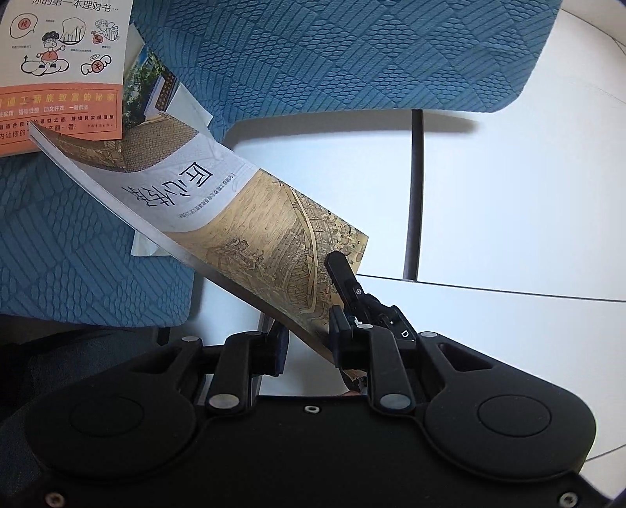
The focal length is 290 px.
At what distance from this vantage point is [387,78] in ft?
1.327

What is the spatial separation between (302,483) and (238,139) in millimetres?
665

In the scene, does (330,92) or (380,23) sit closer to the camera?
(380,23)

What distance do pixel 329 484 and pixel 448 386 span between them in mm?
39

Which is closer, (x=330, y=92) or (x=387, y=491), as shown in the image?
(x=387, y=491)

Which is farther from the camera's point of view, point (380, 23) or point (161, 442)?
point (380, 23)

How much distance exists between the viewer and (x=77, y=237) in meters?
0.223

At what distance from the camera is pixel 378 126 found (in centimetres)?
54.6

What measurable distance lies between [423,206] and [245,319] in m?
0.393

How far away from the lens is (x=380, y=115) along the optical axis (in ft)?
1.795

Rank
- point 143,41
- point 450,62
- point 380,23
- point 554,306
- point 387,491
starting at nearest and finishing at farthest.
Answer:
point 387,491 < point 143,41 < point 380,23 < point 450,62 < point 554,306

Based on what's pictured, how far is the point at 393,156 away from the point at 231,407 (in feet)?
1.811

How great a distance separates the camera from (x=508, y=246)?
1.508 feet

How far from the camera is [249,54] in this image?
1.202 ft

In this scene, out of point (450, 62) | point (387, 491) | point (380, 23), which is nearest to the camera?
point (387, 491)

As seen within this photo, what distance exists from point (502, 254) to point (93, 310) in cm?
63.3

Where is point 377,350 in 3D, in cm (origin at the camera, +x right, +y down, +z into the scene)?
(2.1, 3.2, 8.6)

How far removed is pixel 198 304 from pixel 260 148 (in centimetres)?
35.2

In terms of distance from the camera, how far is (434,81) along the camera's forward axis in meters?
0.396

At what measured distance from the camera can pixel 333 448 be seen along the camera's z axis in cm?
4.7

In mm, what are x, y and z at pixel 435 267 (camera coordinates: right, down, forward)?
(223, 35, 491)

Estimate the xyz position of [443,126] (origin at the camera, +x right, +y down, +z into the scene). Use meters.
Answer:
(0.271, -0.248, 0.517)

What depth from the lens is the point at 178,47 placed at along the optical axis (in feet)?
0.998
